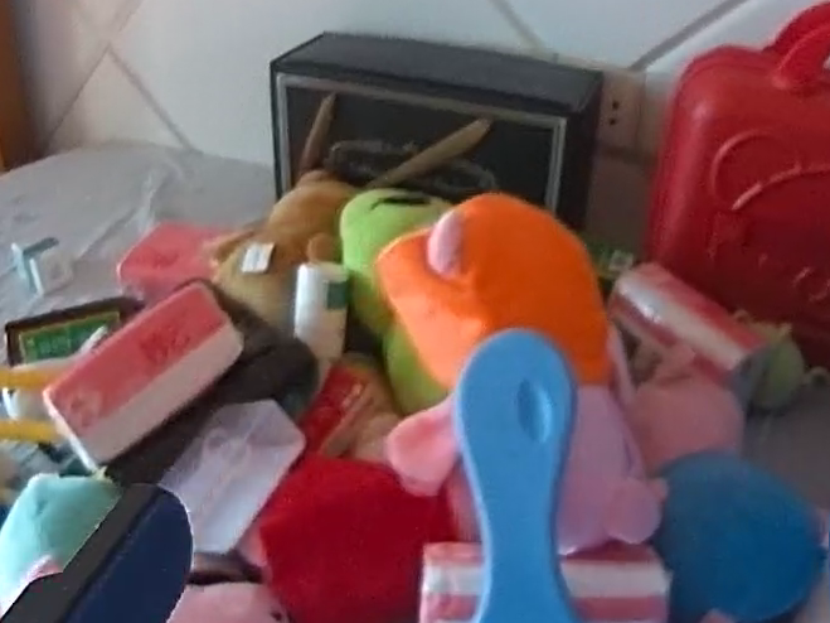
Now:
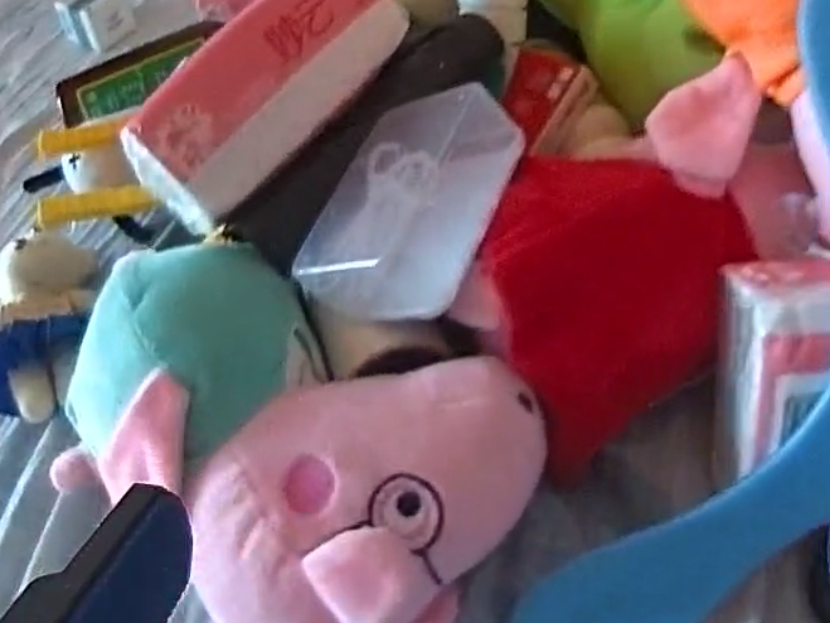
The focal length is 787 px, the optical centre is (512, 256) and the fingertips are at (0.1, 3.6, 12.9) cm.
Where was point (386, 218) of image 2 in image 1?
[211, 481]
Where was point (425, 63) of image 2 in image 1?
[256, 373]
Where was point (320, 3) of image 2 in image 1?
[181, 327]
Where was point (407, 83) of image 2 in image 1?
[240, 388]
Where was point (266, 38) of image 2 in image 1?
[141, 348]
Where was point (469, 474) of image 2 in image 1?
out of view
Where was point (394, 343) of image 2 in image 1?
[204, 565]
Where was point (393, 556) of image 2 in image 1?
out of view
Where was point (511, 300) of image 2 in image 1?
[270, 550]
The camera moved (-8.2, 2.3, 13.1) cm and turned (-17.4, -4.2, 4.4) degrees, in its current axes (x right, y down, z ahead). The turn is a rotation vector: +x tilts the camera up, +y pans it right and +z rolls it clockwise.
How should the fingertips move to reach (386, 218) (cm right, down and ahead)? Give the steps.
Same point in image 1: (211, 481)
Lens distortion: too large to triangulate
Depth by eye ≈ 27.2 cm
Right of the camera = (x - centre x) × depth / focal length = (386 - 512) × 27.2 / 787 = -4.4 cm
Down from the camera = (y - centre y) × depth / focal length = (218 - 256) × 27.2 / 787 = -1.3 cm
From the fingertips = (right, down, depth) - fingertips = (-4.4, -1.3, 27.2) - (0.1, 3.6, 12.9) = (-4.5, -4.9, 14.3) cm
Would the fingertips close on that exact spot? no
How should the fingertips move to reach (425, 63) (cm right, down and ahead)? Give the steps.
Same point in image 1: (256, 373)
Lens distortion: too large to triangulate
Depth by eye ≈ 32.3 cm
Right of the camera ≈ -3.7 cm
Down from the camera ≈ -8.1 cm
From the fingertips = (right, down, depth) - fingertips = (-3.7, -8.1, 32.3) - (0.1, 3.6, 12.9) = (-3.8, -11.7, 19.4) cm
Would the fingertips close on that exact spot? no
